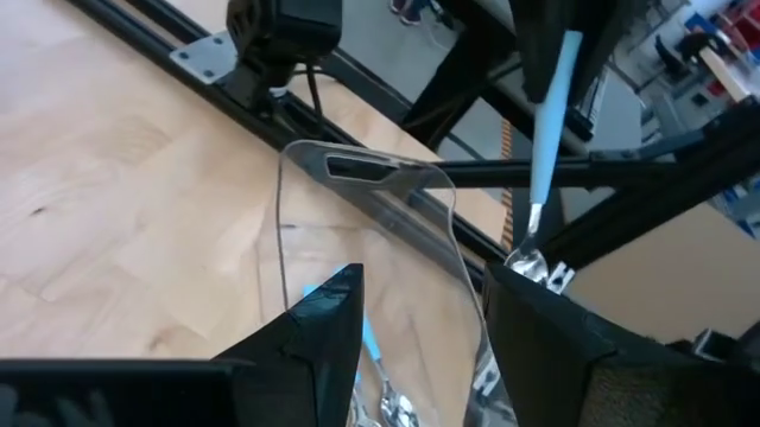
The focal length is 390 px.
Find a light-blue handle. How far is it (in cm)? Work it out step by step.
Position in the image: (550, 110)
Opposite edges: (531, 202), (568, 31)
Size in the image = √((568 − 531)² + (202 − 31)²) = 175 px
Physical size ≈ 8.6 cm
Distance = focal length × physical size ÷ size in the image = 390 × 8.6 ÷ 175 = 19.2 cm
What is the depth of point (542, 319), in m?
0.07
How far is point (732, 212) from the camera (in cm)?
160.3
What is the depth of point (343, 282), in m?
0.09
